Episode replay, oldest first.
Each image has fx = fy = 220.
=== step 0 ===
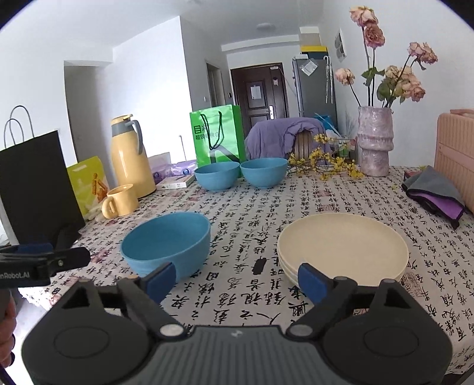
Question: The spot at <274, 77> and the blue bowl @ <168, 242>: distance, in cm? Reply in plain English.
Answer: The Euclidean distance from the spot at <274, 77> to the blue bowl @ <168, 242> measures 499.2 centimetres.

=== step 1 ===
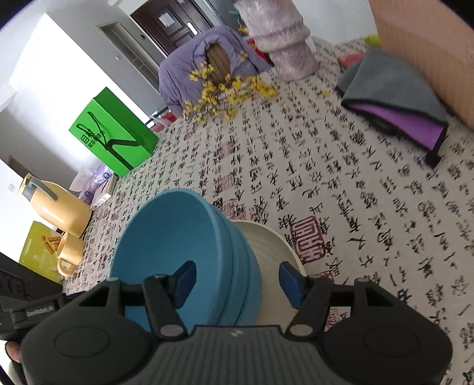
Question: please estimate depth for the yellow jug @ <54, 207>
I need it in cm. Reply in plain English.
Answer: The yellow jug @ <54, 207> lies at roughly 56.6 centimetres from the camera.

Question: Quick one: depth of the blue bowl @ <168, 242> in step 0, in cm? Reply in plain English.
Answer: The blue bowl @ <168, 242> in step 0 is at a depth of 38.8 centimetres.

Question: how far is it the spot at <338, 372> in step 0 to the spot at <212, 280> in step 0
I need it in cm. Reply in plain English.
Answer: From the spot at <338, 372> in step 0 to the spot at <212, 280> in step 0 it is 29.7 centimetres.

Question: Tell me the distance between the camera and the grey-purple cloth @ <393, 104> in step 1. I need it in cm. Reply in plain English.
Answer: Measured from the camera, the grey-purple cloth @ <393, 104> in step 1 is 21.2 centimetres away.

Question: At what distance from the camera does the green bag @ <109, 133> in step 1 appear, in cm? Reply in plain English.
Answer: The green bag @ <109, 133> in step 1 appears at a camera distance of 55.9 centimetres.

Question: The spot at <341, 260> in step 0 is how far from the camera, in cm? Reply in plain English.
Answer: The photo places the spot at <341, 260> in step 0 at a depth of 30.7 centimetres.

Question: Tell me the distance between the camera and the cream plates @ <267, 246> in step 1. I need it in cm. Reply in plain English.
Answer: The depth of the cream plates @ <267, 246> in step 1 is 25.0 centimetres.

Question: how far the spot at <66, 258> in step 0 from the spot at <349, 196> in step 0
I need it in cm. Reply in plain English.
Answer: The segment joining the spot at <66, 258> in step 0 and the spot at <349, 196> in step 0 has a length of 59.1 centimetres.

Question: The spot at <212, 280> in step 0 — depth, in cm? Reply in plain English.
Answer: The distance from the camera to the spot at <212, 280> in step 0 is 32.1 centimetres.

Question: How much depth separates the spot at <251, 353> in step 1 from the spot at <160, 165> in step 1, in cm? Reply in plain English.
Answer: The depth gap between the spot at <251, 353> in step 1 and the farther spot at <160, 165> in step 1 is 51.1 centimetres.

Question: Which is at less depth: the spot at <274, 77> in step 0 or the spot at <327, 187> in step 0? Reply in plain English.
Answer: Between the spot at <274, 77> in step 0 and the spot at <327, 187> in step 0, the one closer to the camera is the spot at <327, 187> in step 0.

